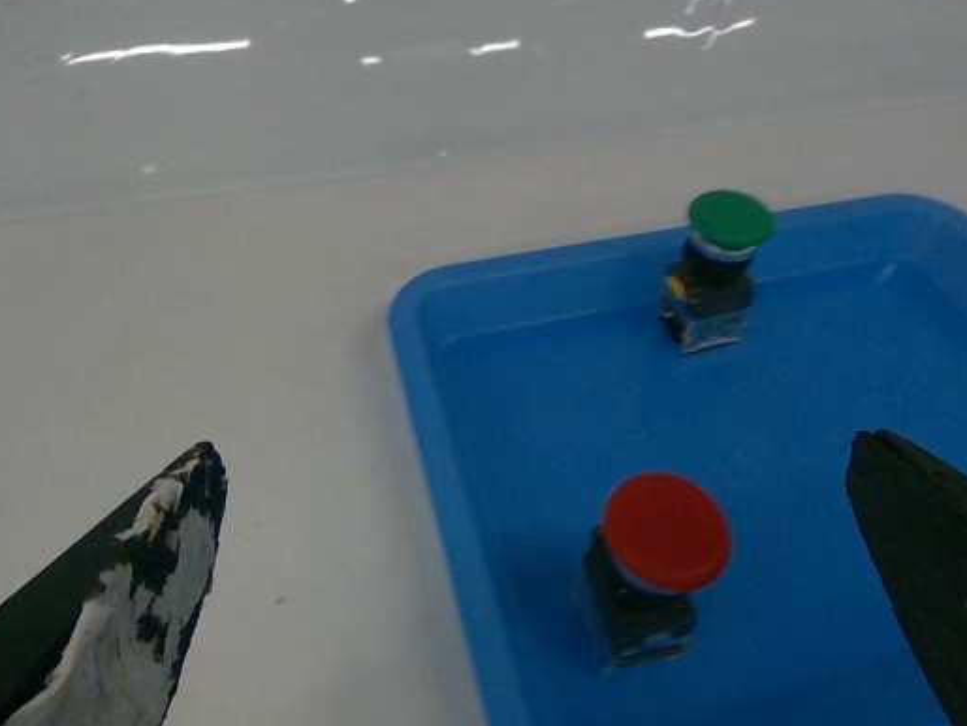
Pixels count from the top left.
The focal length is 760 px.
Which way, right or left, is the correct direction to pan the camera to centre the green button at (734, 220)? right
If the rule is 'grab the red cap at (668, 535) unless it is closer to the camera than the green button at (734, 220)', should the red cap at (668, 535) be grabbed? no
